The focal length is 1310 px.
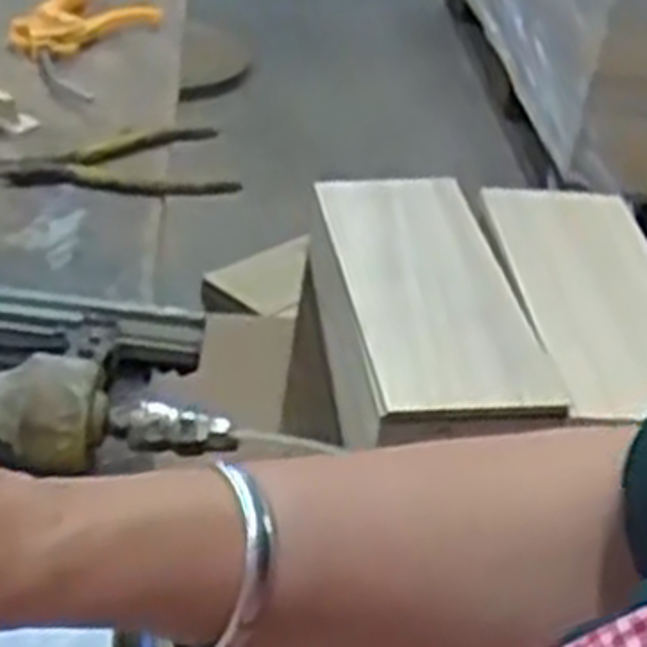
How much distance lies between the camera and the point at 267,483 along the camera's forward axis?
38.6 cm

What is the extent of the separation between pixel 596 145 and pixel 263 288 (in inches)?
34.64

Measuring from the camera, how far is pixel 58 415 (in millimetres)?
543

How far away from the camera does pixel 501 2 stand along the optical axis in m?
2.507

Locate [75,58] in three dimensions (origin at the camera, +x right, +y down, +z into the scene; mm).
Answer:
(-188, -201, 990)

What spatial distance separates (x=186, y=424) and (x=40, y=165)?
324 mm

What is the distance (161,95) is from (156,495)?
59.1 cm

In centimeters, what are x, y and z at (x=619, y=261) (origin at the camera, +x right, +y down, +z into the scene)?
(20.6, -4.2, 96.0)

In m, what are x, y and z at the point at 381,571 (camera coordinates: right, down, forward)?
(0.016, 0.071, 0.374)

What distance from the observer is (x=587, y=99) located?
213.2 cm

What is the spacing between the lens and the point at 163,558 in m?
0.359

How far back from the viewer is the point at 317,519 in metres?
0.380

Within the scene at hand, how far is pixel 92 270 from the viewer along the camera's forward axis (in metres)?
0.736

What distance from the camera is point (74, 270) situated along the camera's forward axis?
0.734 metres

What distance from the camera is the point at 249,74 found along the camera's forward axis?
284.2 cm
